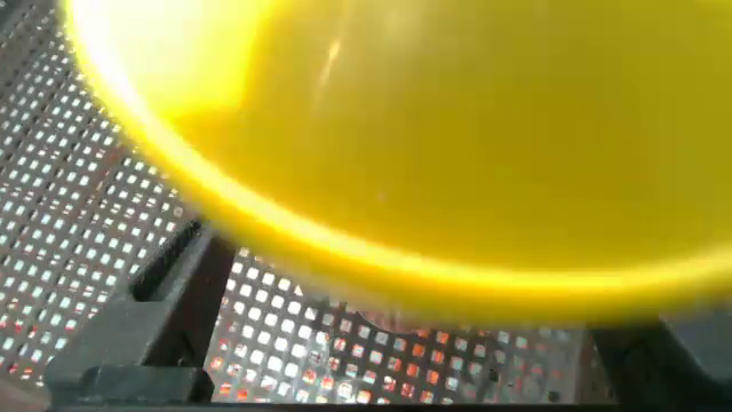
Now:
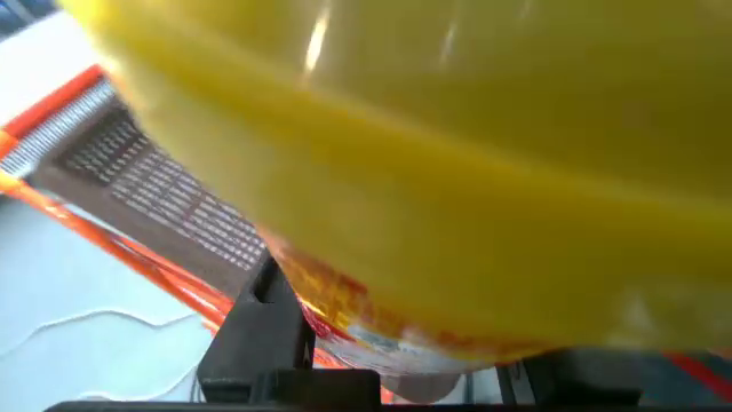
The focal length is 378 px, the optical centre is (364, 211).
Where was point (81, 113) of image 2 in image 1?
out of view
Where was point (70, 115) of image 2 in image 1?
out of view
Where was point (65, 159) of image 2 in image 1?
out of view
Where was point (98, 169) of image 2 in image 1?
out of view
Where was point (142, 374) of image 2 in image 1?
out of view
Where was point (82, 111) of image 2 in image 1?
out of view
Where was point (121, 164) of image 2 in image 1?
out of view
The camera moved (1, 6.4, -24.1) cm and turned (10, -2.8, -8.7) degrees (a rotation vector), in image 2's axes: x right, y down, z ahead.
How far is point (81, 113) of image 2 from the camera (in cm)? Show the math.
Match in image 1: out of view, so can't triangulate
Depth ≈ 42.8 cm
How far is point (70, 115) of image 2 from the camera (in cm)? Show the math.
Match in image 1: out of view, so can't triangulate
Depth ≈ 42.4 cm
